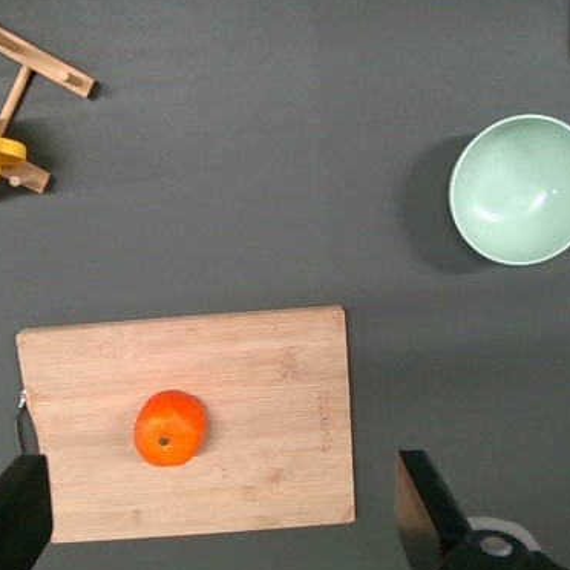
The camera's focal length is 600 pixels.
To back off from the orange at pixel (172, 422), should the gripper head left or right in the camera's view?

Right

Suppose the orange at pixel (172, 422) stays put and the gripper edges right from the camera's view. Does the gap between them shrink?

No

